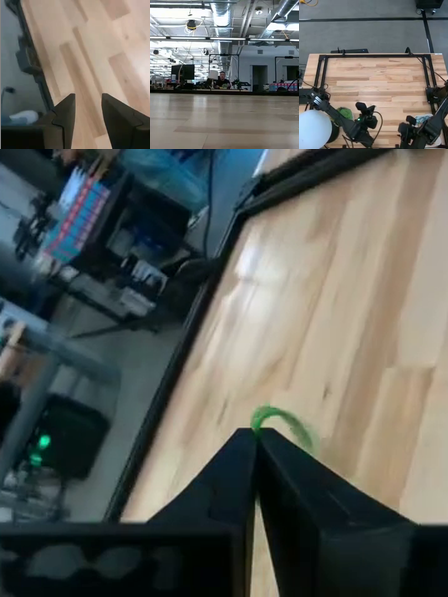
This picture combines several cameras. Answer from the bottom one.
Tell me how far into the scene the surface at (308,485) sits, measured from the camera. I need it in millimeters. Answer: 72 mm.
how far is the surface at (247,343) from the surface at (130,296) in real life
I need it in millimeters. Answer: 2551 mm.
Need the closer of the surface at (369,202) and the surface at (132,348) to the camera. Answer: The surface at (369,202).
